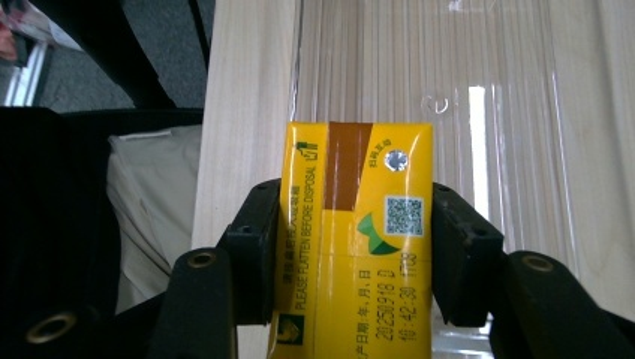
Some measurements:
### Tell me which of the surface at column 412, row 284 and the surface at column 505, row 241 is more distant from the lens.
surface at column 505, row 241

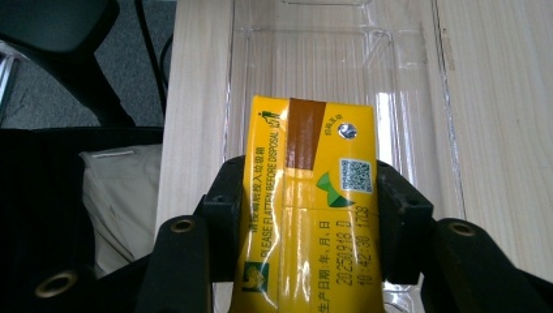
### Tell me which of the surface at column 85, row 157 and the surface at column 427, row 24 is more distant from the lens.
surface at column 85, row 157

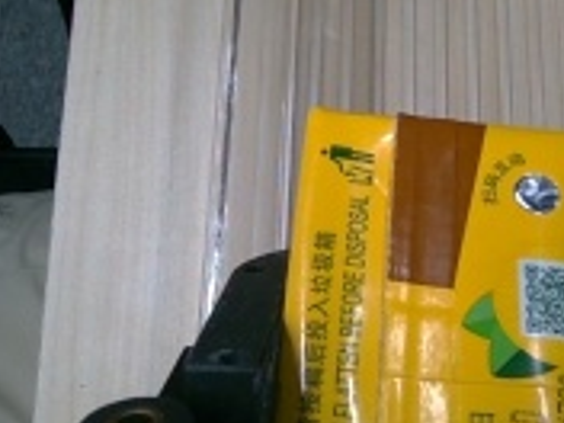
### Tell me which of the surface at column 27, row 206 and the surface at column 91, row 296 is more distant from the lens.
surface at column 27, row 206

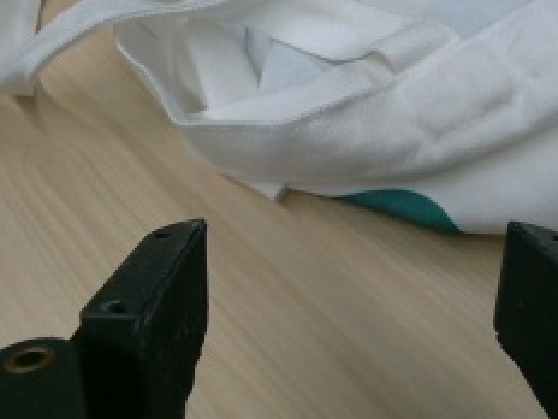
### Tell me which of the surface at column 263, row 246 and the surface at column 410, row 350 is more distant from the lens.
surface at column 263, row 246

